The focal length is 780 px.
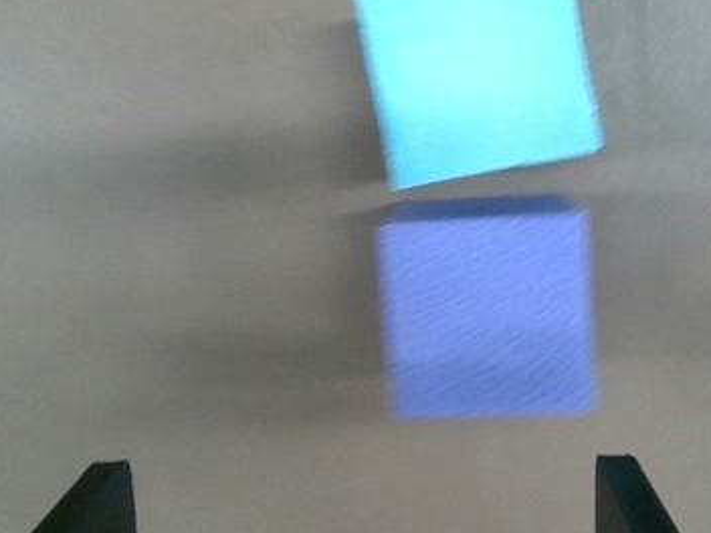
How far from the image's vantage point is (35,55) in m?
0.299

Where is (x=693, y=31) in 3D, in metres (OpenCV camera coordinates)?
(0.118, -0.082, 0.258)

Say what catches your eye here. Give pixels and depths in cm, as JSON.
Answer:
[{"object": "light blue cube", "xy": [477, 67], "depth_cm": 21.8}, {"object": "purple cube", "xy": [487, 309], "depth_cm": 23.2}]

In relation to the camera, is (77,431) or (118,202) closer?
(118,202)

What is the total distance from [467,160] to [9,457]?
0.756 ft

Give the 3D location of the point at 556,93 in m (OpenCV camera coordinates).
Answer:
(0.057, -0.049, 0.216)

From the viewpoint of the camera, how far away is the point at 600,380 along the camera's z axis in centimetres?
29.0

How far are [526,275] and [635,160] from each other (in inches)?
3.06

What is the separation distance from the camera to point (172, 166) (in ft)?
0.982

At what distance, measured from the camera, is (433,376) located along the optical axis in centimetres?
23.8

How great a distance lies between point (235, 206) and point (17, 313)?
0.100 m

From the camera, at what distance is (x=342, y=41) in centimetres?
27.9

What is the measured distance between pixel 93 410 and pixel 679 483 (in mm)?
228

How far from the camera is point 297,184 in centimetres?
29.3

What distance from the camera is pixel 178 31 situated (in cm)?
28.8

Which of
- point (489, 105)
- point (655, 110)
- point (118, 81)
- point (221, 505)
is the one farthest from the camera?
point (221, 505)

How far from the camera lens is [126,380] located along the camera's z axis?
1.049ft

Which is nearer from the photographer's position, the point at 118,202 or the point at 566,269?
the point at 566,269
